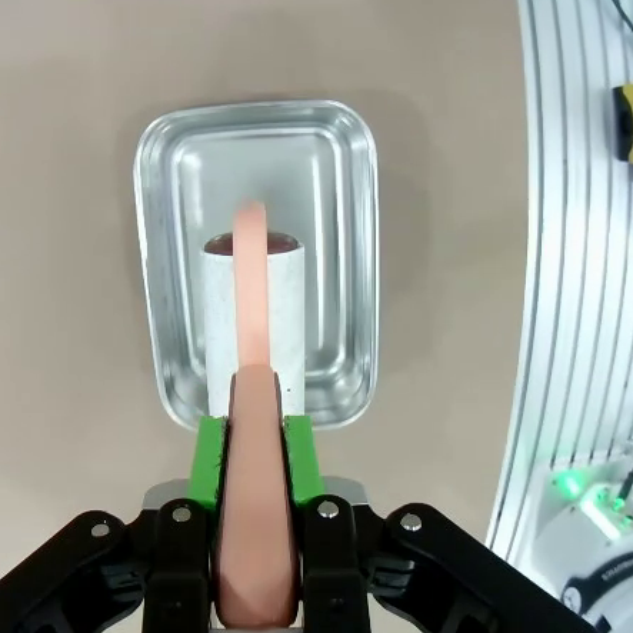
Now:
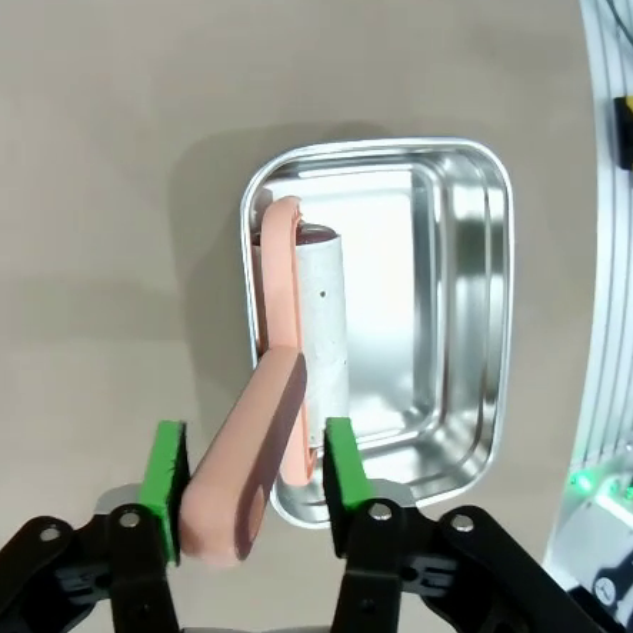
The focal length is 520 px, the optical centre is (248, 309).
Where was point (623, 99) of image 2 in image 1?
[621, 88]
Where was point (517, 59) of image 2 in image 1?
[436, 35]
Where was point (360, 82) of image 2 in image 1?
[272, 60]
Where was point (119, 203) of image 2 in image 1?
[76, 157]
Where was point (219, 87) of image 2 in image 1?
[154, 68]
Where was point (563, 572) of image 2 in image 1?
[540, 575]
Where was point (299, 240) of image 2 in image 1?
moved
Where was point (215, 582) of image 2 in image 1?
[145, 490]
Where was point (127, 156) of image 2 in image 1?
[84, 121]
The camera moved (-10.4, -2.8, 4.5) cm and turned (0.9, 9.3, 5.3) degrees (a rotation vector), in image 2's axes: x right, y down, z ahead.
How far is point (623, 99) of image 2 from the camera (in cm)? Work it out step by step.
In image 1: (621, 88)
Lens distortion: too large to triangulate
Estimated depth ~ 40.6 cm
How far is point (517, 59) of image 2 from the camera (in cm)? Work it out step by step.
In image 1: (436, 35)
Lens distortion: too large to triangulate
Estimated depth ~ 25.3 cm
